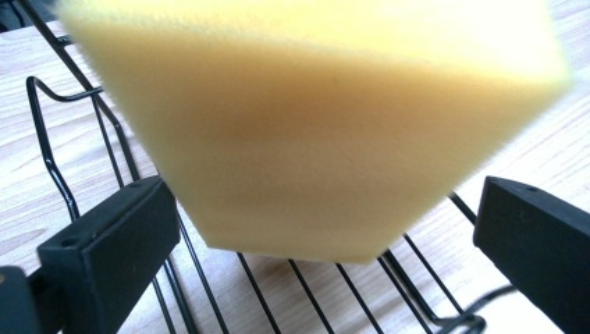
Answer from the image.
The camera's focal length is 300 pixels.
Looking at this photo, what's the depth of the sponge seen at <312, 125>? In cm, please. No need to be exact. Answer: The z-distance from the camera to the sponge seen at <312, 125> is 5 cm.
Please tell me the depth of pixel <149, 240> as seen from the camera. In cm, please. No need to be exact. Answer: Pixel <149, 240> appears at a camera distance of 7 cm.
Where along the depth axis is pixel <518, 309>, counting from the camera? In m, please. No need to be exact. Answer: The range from the camera to pixel <518, 309> is 0.16 m.
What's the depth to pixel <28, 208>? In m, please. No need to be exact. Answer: The estimated depth of pixel <28, 208> from the camera is 0.17 m.
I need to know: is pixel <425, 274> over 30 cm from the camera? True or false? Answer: false
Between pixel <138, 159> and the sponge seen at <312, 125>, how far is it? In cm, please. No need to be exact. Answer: The real-world distance between the sponge seen at <312, 125> and pixel <138, 159> is approximately 17 cm.
